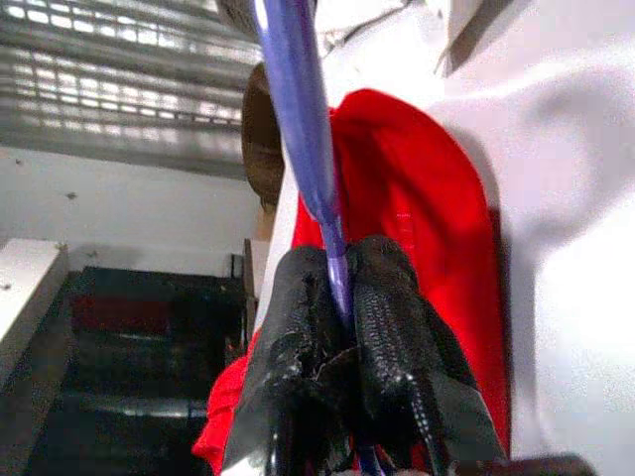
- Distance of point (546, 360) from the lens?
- I'd estimate 14.9 centimeters.
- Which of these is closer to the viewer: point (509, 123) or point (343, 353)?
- Point (343, 353), it seems.
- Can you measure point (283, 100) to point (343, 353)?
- Close to 4.0 centimeters.
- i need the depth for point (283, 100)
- Depth: 5.8 centimeters.
